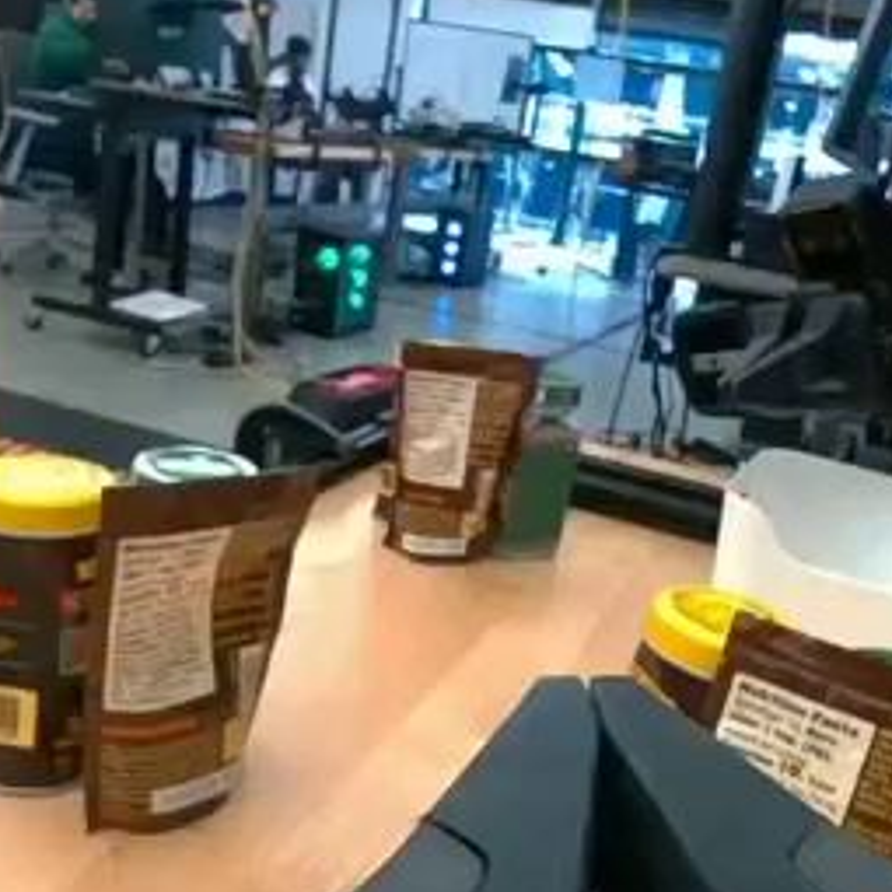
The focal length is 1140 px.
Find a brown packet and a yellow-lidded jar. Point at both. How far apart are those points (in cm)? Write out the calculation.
Brown packet: at (197, 536), depth ≈ 35.2 cm
Yellow-lidded jar: at (33, 494), depth ≈ 35.1 cm
Gap across the image ≈ 5.3 cm
Depth gap = 35.2 - 35.1 = 0.1 cm
Distance = √(gap across the image² + depth gap²) = √(5.3² + 0.1²) = 5.3 cm
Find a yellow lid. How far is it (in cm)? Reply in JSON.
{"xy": [687, 627], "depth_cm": 33.4}
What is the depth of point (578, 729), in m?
0.09
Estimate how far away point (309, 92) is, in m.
4.57
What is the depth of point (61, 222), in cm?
493.5
